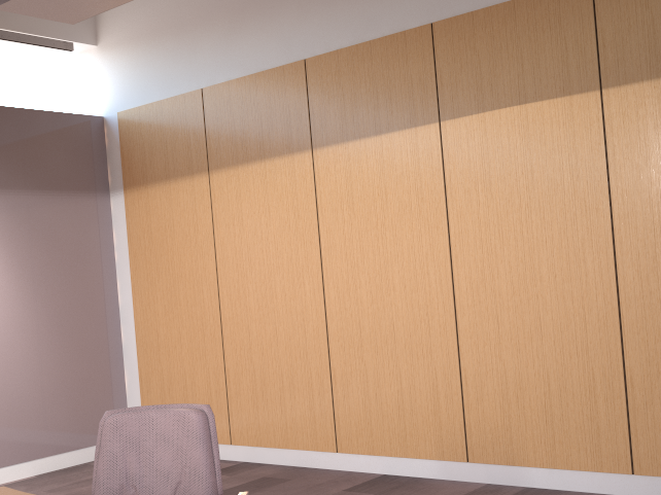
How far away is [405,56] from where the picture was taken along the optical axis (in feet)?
20.5

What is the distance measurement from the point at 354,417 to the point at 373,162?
183 cm

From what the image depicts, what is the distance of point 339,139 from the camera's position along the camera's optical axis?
6599 millimetres

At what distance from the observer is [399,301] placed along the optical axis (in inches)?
248

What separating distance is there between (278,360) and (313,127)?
1.80m

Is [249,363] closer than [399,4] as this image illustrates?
No

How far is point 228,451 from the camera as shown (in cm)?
737

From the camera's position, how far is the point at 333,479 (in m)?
6.40

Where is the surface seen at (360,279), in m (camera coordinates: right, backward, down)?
(0.21, -6.51, 0.23)

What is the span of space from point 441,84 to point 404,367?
192 centimetres

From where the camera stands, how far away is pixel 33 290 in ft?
24.5

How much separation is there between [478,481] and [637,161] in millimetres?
2271

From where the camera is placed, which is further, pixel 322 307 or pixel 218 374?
pixel 218 374

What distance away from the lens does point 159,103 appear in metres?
7.75

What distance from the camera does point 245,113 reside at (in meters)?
7.15

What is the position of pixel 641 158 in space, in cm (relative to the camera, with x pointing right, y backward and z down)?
(177, -529, -50)

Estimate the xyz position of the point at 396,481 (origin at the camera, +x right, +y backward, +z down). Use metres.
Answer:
(0.45, -6.20, 1.59)

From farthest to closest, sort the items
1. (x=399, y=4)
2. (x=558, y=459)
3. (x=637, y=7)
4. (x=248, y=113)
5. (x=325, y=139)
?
1. (x=248, y=113)
2. (x=325, y=139)
3. (x=399, y=4)
4. (x=558, y=459)
5. (x=637, y=7)

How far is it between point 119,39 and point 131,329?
2572 mm

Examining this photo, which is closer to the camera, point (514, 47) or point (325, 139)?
point (514, 47)

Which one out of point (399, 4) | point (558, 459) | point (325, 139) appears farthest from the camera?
point (325, 139)

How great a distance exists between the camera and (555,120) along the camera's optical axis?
5605 millimetres

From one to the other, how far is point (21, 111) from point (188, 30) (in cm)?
155
